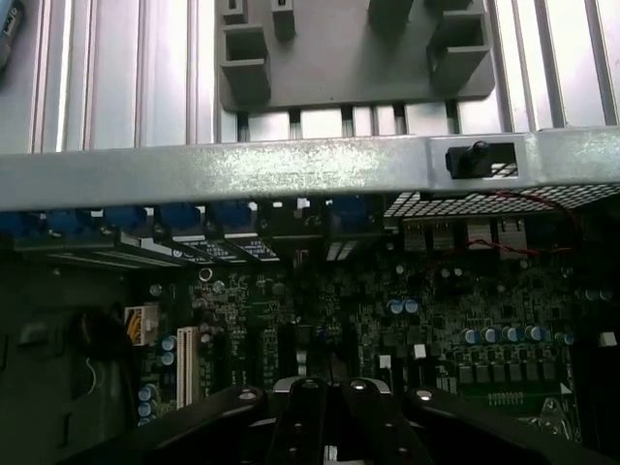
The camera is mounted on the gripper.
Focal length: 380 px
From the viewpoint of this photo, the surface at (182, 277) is 253 millimetres away.
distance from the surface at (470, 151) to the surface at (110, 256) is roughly 157 millimetres
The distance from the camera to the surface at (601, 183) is 105 millimetres.
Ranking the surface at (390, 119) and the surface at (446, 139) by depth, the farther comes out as the surface at (390, 119).
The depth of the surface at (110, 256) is 175 millimetres.
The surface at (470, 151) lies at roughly 104 millimetres from the camera.
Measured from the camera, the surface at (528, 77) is 292 millimetres away.
